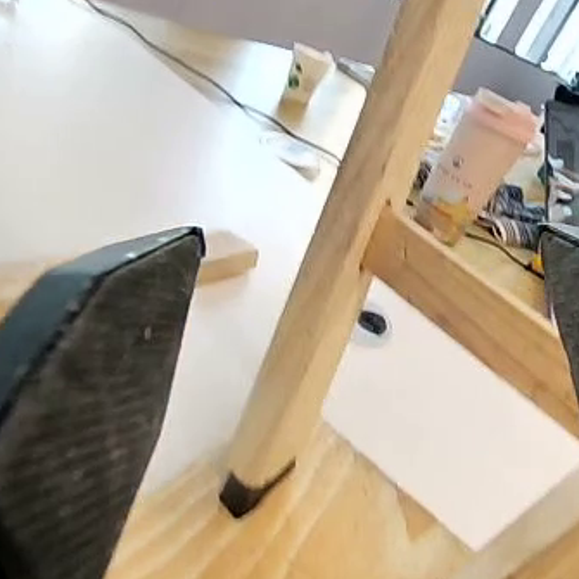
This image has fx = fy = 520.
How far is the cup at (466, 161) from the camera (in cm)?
59.3
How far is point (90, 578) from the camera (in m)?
0.067
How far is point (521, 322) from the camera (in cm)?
17.6
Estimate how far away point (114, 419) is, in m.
0.071
